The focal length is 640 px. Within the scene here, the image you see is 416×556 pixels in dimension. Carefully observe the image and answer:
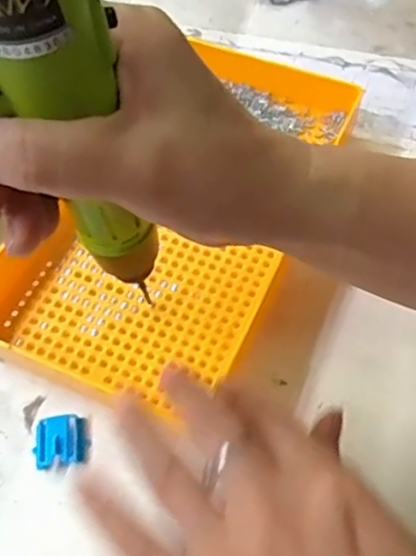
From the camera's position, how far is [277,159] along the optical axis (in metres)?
0.226

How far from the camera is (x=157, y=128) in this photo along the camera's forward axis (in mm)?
203

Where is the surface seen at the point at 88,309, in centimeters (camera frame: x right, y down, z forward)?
(-6.7, 1.8, 37.2)

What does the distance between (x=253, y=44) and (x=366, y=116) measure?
4.33 inches

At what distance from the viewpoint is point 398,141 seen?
42.9 cm

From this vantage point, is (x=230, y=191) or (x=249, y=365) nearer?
(x=230, y=191)

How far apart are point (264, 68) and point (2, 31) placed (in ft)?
0.958

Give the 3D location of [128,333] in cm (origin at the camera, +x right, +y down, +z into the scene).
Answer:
(-4.3, 3.0, 36.2)

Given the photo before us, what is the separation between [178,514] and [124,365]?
134 millimetres

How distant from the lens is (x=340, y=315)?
1.183ft

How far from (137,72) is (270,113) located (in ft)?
0.787

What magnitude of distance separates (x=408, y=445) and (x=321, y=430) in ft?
0.342

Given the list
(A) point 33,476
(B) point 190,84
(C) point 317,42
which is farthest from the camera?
(C) point 317,42

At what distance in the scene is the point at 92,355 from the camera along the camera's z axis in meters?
0.357

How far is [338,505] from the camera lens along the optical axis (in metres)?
0.205

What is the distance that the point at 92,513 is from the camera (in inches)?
9.51

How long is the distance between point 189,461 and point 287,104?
0.278 meters

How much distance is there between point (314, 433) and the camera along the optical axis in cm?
25.0

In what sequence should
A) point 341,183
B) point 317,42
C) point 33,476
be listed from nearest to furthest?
point 341,183 → point 33,476 → point 317,42

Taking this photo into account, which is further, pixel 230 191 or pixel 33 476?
pixel 33 476

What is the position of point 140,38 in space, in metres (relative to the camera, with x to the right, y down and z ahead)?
(-0.022, -0.077, 0.206)

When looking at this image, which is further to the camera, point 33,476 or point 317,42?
point 317,42

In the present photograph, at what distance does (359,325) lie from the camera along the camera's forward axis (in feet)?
1.179
